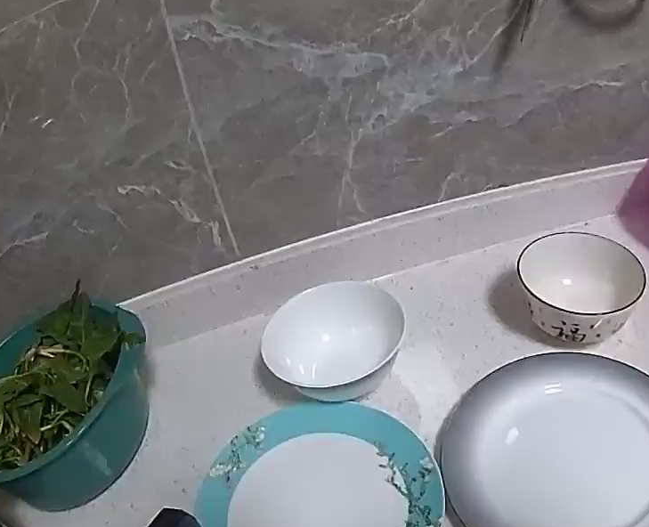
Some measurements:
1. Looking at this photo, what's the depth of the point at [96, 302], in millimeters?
487mm
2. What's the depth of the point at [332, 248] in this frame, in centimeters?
57.4cm
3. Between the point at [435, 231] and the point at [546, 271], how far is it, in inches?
5.2in
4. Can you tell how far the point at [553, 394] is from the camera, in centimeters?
43.7cm
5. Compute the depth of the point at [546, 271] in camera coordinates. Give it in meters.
0.517m
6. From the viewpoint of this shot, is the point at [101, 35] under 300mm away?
No
